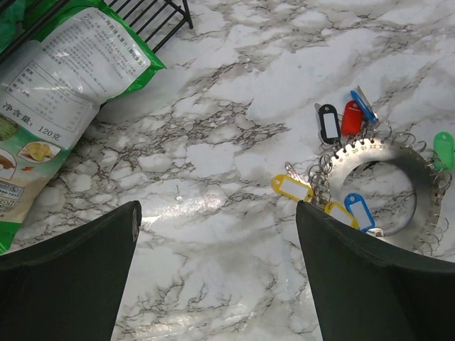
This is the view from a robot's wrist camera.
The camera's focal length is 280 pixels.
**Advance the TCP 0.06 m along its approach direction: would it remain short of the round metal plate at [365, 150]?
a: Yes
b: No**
a

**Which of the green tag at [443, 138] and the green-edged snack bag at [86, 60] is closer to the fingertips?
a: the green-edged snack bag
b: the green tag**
a

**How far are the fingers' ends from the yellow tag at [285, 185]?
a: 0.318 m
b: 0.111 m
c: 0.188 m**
c

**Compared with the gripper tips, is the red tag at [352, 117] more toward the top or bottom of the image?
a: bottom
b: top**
b

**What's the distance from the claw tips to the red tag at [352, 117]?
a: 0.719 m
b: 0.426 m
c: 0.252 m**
c

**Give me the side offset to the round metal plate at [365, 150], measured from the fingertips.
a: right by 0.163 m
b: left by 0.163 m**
a

